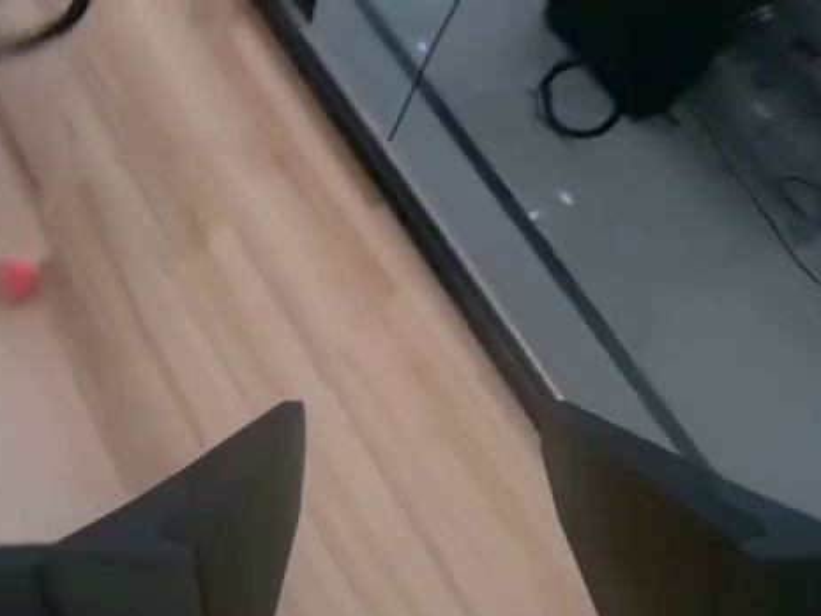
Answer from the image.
Question: Hit the pale red fruit at (16, 270) sideways toward the farthest side edge of the frame. Which way is that, right or left?
1: right
2: left
Answer: 1: right

Question: Because of the pale red fruit at (16, 270), which side of the frame is the safe lane, left or right?
1: left
2: right
Answer: 2: right

